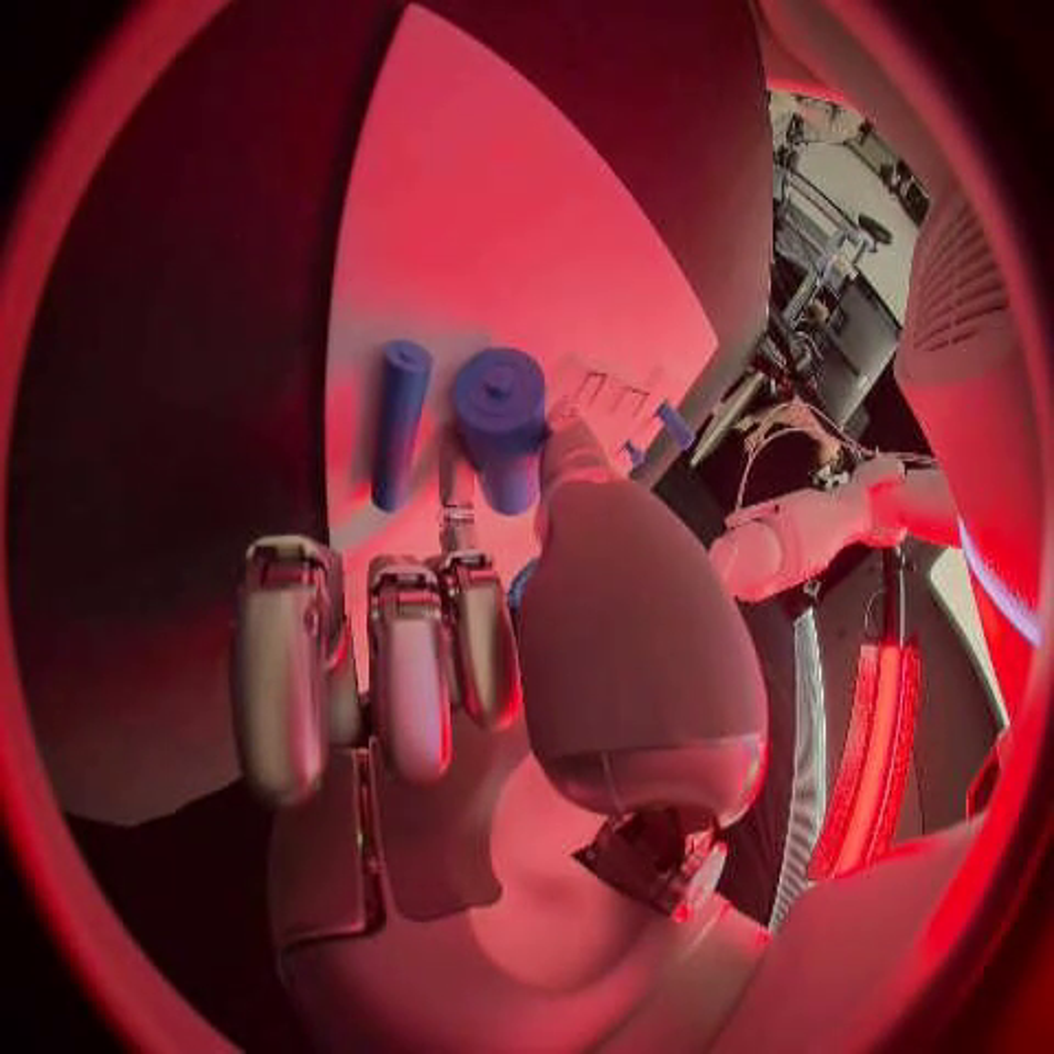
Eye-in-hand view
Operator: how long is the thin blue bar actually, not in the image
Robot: 4.8 cm
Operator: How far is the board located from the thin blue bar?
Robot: 5.6 cm
